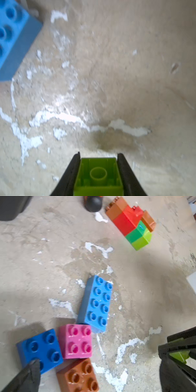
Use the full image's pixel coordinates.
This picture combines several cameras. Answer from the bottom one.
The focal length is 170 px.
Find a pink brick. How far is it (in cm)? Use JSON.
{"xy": [76, 340], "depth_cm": 17.8}
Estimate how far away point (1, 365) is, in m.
0.149
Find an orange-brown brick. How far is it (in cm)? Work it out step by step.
Location: (77, 383)
Edges: (60, 388), (96, 378)
Size in pixels = sqrt((96 - 60)^2 + (388 - 378)^2) = 37 px
Real size ≈ 3.6 cm
Distance from the camera = focal length * real size / size in pixels = 170 * 3.6 / 37 = 16.5 cm
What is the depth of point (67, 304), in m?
0.209
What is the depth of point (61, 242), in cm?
23.7
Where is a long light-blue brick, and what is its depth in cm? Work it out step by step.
Location: (96, 304)
Edges: (91, 326), (99, 277)
Size in pixels = sqrt((99 - 91)^2 + (326 - 277)^2) = 50 px
Real size ≈ 6.2 cm
Distance from the camera = focal length * real size / size in pixels = 170 * 6.2 / 50 = 21.1 cm
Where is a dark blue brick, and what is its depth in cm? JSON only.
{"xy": [40, 350], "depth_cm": 15.3}
